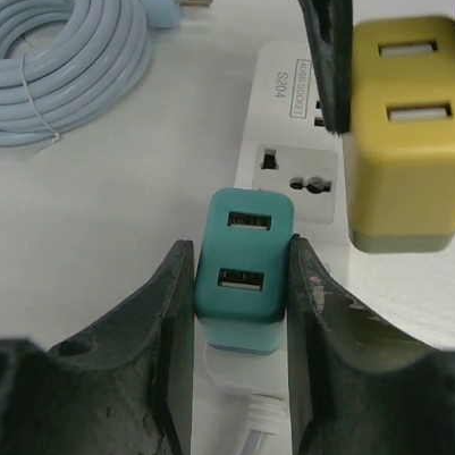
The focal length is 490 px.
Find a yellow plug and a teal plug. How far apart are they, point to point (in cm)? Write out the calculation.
Yellow plug: pixel (418, 140), depth ≈ 9.1 cm
Teal plug: pixel (244, 253), depth ≈ 13.6 cm
Offset in the image plane ≈ 4.2 cm
Depth offset = 13.6 - 9.1 = 4.5 cm
Straight-line distance = sqrt(offset in the image plane^2 + depth offset^2) = sqrt(4.2^2 + 4.5^2) = 6.2 cm
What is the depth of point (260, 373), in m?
0.164
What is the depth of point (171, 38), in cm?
27.9
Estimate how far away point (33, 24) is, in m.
0.275
